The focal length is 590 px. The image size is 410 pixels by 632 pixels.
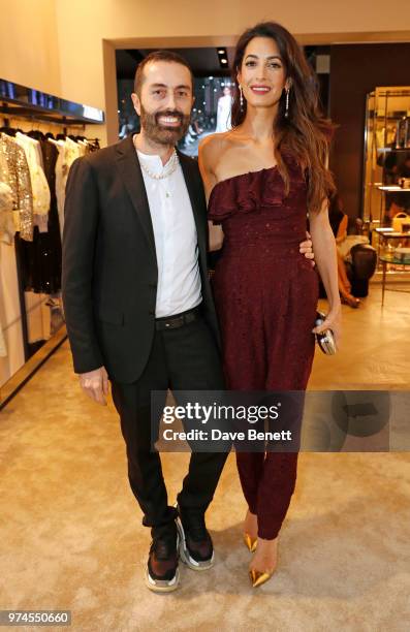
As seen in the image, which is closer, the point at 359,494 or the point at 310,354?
the point at 310,354

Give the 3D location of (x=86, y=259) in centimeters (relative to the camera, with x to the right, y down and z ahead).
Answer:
(-36, -17, 180)

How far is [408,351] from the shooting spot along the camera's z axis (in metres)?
4.78

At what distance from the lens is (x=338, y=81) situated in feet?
24.6

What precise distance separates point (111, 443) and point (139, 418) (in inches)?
53.8

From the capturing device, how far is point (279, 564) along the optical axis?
2275 mm

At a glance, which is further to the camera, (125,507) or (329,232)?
(125,507)

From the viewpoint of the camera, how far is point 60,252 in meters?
4.84

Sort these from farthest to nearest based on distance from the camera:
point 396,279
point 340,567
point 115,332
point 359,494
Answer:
point 396,279
point 359,494
point 340,567
point 115,332

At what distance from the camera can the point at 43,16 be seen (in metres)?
5.46

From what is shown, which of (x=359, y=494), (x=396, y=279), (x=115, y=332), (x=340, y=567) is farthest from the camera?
(x=396, y=279)

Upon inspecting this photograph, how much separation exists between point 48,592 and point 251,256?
1.40m

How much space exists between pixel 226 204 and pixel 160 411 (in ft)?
2.43

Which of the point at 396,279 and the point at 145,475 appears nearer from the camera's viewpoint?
the point at 145,475

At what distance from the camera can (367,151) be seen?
24.7 ft

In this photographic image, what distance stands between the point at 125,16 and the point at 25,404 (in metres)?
4.07

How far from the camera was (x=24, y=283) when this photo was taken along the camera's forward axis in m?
4.47

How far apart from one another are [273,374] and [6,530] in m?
1.38

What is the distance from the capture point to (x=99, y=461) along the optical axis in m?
3.08

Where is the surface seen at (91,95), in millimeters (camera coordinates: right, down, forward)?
(-1153, -2238, 6008)

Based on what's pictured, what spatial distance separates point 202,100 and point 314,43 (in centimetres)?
472

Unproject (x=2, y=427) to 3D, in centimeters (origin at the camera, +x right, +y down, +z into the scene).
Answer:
(-121, 66, 354)

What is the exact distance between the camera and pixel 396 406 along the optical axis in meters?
3.78
